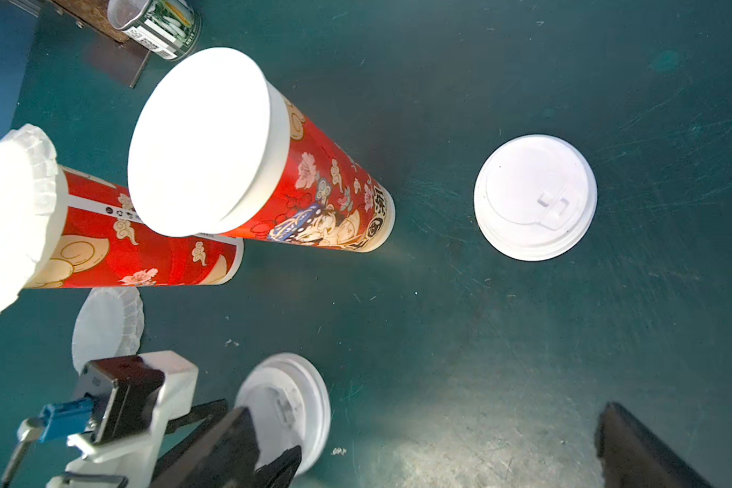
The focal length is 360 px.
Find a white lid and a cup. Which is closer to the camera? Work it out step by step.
White lid: at (534, 182), depth ≈ 27.2 cm
Cup: at (237, 169), depth ≈ 16.3 cm
Comparison: 16.3 < 27.2
Closer to the camera: cup
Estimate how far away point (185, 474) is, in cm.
7.2
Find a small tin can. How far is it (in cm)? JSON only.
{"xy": [147, 10], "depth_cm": 41.0}
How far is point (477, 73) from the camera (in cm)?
32.3
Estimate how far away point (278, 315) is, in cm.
34.0
